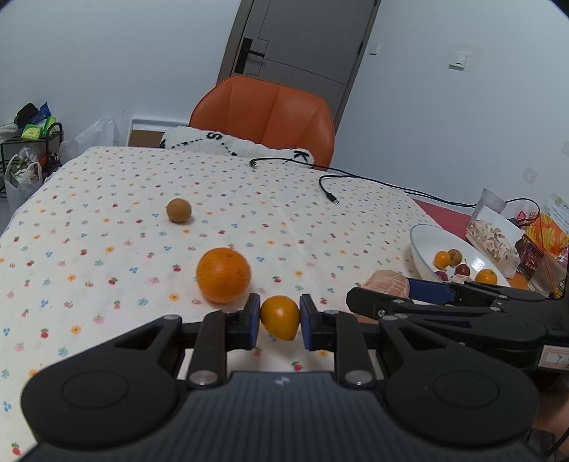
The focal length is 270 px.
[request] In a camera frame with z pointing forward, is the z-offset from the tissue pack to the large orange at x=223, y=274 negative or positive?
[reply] negative
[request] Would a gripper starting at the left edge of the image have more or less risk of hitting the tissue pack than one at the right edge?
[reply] less
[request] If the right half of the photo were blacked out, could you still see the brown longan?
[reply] yes
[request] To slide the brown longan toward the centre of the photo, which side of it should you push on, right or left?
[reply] left
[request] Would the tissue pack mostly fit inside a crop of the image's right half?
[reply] yes
